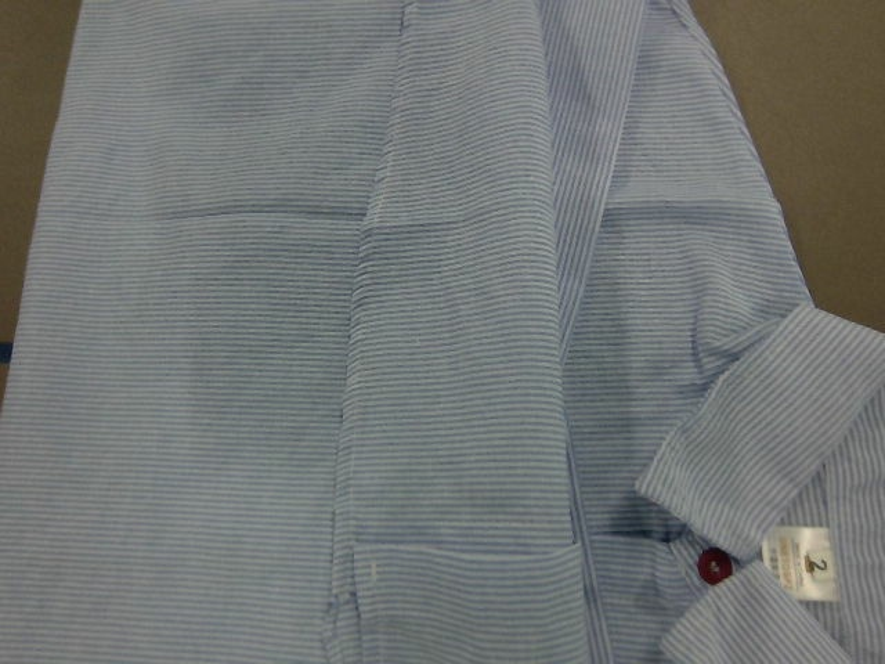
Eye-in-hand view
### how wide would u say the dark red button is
13mm.

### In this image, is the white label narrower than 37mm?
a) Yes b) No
a

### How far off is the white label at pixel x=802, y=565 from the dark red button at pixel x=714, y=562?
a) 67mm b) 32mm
b

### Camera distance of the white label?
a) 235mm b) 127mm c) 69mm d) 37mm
a

